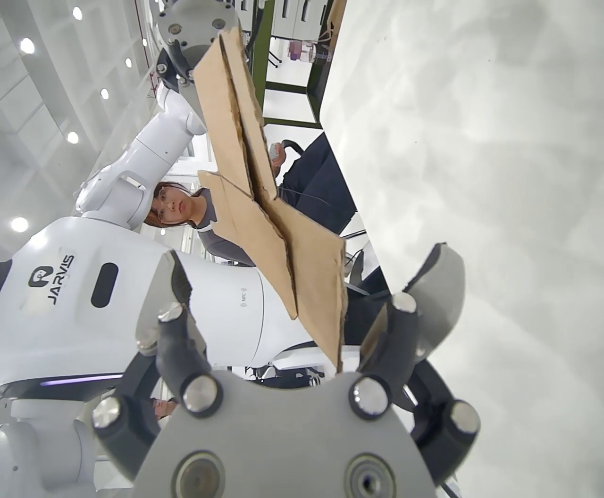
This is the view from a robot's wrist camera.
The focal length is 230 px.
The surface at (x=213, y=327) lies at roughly 39.4 cm from the camera.
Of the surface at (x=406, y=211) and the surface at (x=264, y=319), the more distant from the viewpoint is the surface at (x=264, y=319).
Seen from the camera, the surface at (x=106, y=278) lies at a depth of 32.1 cm.
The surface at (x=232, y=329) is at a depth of 40.8 cm.
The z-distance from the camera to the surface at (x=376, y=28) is 36.0 cm.
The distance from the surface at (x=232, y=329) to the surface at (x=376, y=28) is 58.9 cm.
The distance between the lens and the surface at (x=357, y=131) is 45.4 cm.
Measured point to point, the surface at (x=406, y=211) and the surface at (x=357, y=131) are 21.7 cm apart.
